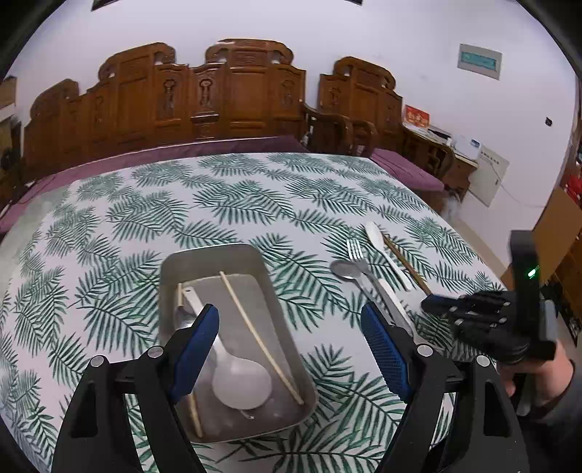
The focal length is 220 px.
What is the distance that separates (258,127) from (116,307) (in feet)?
4.059

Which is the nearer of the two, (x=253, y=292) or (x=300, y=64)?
(x=253, y=292)

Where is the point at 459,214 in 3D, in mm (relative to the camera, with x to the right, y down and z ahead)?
(1475, -290, 1526)

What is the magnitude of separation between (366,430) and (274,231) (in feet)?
1.079

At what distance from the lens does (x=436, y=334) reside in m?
0.259

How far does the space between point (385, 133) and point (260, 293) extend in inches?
63.98

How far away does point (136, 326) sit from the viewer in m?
0.216

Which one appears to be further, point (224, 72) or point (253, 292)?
point (224, 72)

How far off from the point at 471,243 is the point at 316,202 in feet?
5.869

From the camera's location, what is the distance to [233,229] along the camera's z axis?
1.233 feet

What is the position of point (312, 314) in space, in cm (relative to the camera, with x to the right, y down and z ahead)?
(2.7, 8.4, 27.1)

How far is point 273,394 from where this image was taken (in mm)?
191

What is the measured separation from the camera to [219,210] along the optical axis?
413mm

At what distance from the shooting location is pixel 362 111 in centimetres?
129.6

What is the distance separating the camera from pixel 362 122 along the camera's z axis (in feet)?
2.815

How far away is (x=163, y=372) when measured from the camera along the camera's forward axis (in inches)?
2.50

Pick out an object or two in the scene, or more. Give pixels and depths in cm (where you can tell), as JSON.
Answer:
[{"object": "metal tray", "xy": [240, 251], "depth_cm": 27.5}, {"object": "white plastic spoon", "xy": [378, 240], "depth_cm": 38.9}, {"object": "fork", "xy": [355, 251], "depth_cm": 37.0}, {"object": "cardboard box", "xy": [557, 226]}, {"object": "metal spoon", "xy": [344, 270], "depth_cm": 33.2}]

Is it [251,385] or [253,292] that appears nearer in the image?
[251,385]
